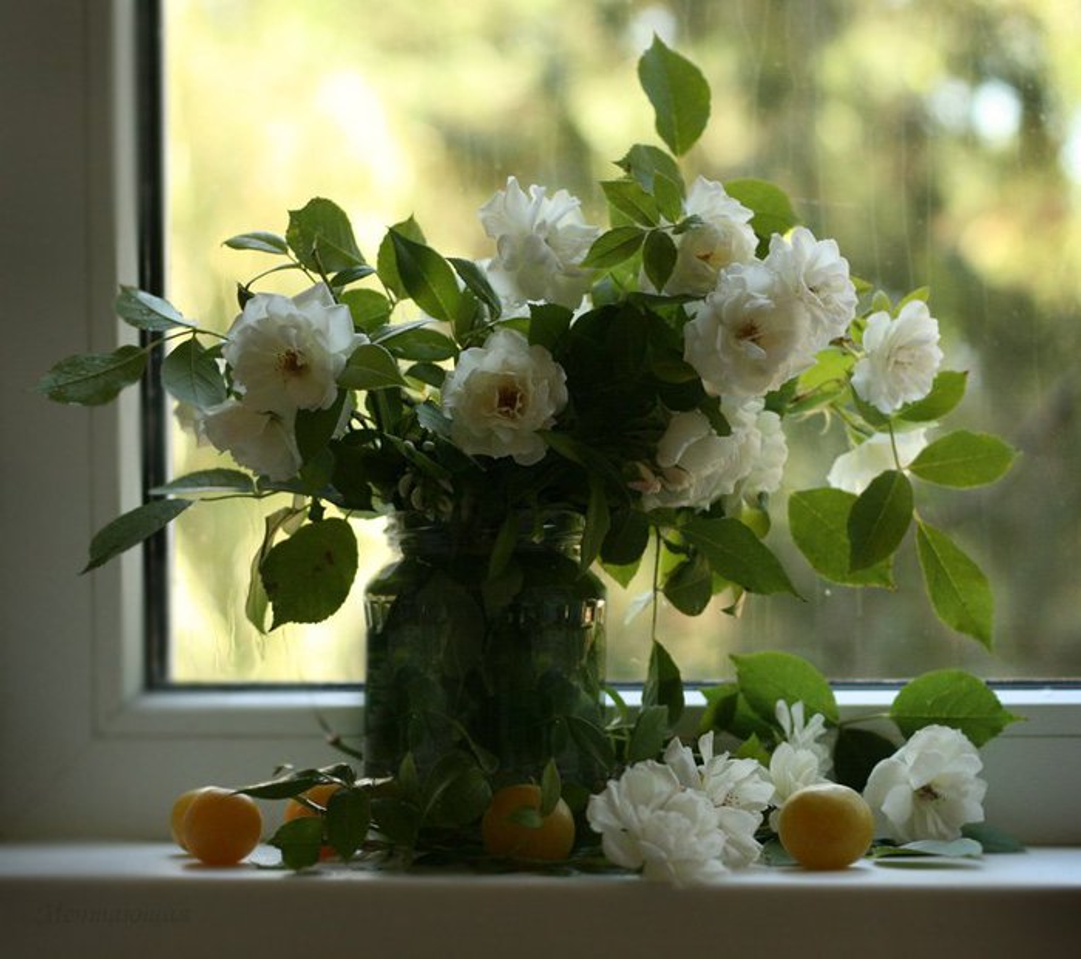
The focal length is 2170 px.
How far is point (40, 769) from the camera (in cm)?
102.9
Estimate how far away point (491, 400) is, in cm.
83.2
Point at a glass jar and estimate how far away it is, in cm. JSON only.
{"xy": [485, 649], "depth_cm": 88.9}
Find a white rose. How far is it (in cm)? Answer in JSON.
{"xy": [658, 826], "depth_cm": 83.6}
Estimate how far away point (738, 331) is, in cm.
82.9
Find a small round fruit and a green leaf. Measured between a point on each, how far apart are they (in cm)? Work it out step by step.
Small round fruit: pixel (826, 826), depth: about 87.3 cm
Green leaf: pixel (950, 706), depth: about 95.0 cm
Gap in the image plane: about 7.6 cm
Depth gap = 95.0 - 87.3 = 7.7 cm
Straight-line distance = sqrt(gap in the image plane^2 + depth gap^2) = sqrt(7.6^2 + 7.7^2) = 10.8 cm
